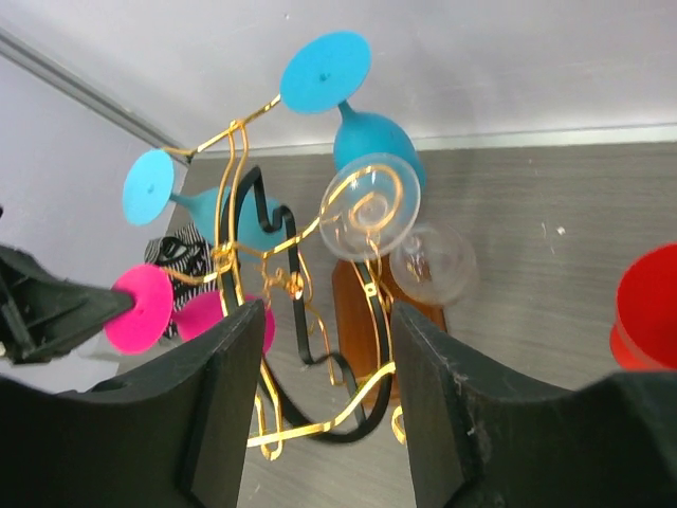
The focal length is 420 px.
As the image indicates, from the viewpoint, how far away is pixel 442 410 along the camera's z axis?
0.264ft

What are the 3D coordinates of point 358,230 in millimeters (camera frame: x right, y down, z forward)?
(16, -18, 262)

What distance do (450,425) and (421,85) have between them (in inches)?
19.12

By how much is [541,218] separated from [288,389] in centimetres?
38.9

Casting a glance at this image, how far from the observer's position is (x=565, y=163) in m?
0.473

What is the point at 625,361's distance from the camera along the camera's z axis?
0.381 m

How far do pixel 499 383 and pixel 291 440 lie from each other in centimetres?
52.8

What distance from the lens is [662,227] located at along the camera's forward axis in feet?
1.330

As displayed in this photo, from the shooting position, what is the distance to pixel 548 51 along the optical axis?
0.394 meters

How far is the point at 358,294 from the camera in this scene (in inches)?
21.54

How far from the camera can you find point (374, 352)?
0.510 meters

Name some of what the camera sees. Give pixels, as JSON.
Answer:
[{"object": "clear glass", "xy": [369, 206]}]

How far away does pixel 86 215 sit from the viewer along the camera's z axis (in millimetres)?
772

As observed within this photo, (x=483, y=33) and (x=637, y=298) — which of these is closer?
(x=637, y=298)

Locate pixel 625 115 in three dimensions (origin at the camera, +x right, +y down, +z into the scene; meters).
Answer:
(0.316, -0.154, 0.443)

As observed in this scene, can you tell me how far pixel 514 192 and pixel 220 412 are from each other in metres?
0.482

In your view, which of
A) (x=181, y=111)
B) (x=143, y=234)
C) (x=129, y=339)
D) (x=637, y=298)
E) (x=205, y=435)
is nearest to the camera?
(x=205, y=435)

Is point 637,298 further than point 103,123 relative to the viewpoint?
No
